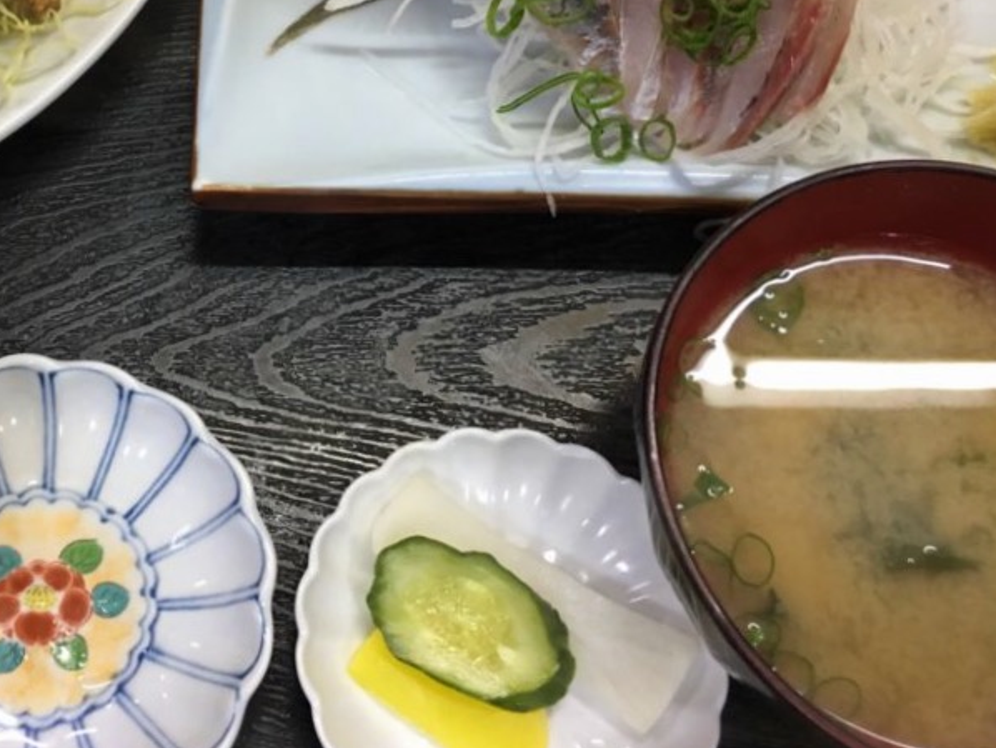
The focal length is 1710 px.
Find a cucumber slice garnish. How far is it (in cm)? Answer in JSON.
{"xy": [470, 623], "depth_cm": 33.7}
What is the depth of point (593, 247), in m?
0.408
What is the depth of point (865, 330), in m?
0.347
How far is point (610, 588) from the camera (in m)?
0.351
